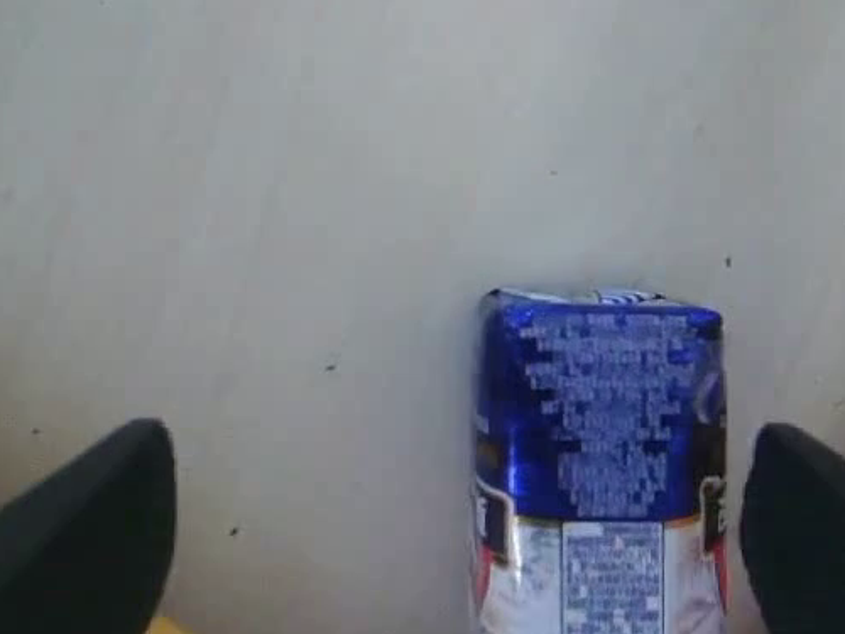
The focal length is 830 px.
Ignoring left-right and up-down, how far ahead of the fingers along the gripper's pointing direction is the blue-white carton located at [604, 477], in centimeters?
1.6 cm.
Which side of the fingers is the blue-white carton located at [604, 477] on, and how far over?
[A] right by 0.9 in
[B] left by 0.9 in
A
